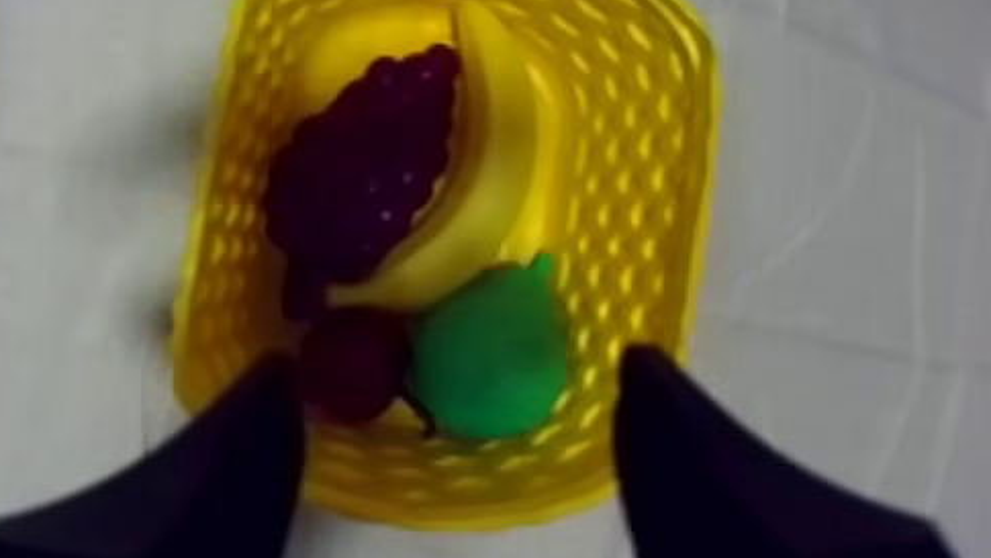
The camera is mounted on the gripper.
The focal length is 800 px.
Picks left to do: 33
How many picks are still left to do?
There are 33 picks left to do.
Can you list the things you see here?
Basket, grapes, banana, green fruit, dark red fruit, pale cloth, dark gripper fingers
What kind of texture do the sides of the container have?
A woven-looking lattice pattern
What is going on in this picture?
Two dark gripper fingers are over a yellow basket holding grapes, a banana, a green fruit and a dark red fruit on a pale surface.
From the camera, how far is the yellow basket at x=675, y=119?
12.1 in
The green pear at x=487, y=356 — how wide is it in reality?
2.7 in
